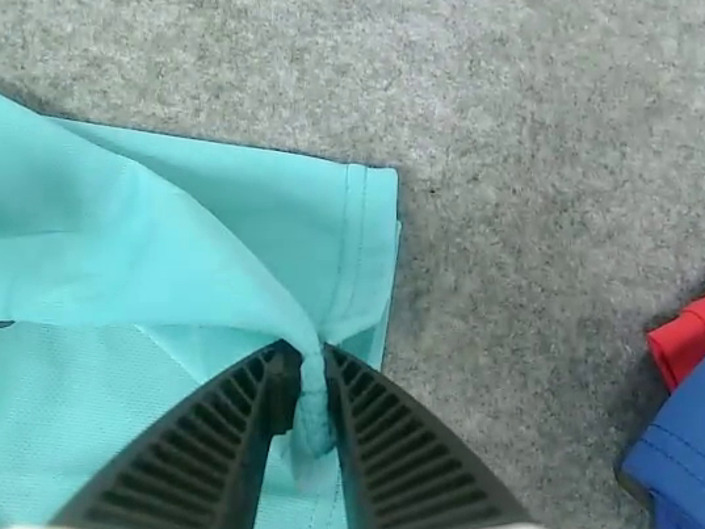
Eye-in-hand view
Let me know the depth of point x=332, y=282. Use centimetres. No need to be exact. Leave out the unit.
20
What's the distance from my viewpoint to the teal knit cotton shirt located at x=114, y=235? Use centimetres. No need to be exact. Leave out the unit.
18
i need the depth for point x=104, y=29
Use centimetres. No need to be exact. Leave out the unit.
22
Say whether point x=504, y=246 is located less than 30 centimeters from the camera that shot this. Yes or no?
yes
